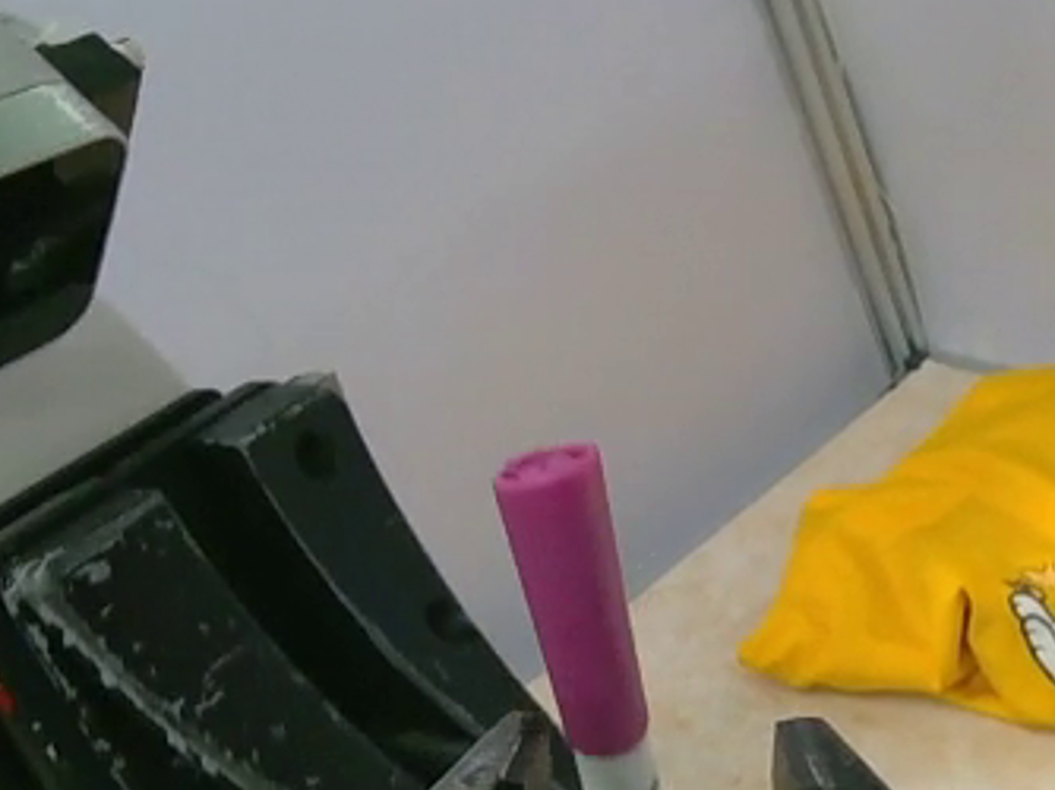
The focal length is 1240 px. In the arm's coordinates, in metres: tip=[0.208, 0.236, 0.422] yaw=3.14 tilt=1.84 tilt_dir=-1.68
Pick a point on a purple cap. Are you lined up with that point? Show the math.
Purple cap: pixel (548, 491)
Spot straight below the gripper: (666, 731)
Gap right in the picture ≈ -0.001 m
Gap up in the picture ≈ 0.002 m
Picture right, in the arm's axes = (cos(yaw), sin(yaw)) = (cos(3.14), sin(3.14)) = (-1.000, 0.002)
Picture up, in the arm's axes = (-sin(yaw), cos(yaw)) = (-0.002, -1.000)
Move = gap right · picture right + gap up · picture up = -0.001 · (-1.000, 0.002) + 0.002 · (-0.002, -1.000) = (0.001, -0.002) m
Target = tip + move = (0.208, 0.236) + (0.001, -0.002) = (0.209, 0.234) m
Distance to move = √(0.001² + (-0.002)²) = 0.002 m
Lined up (within 0.02 m)? 0.002 < 0.02, so yes
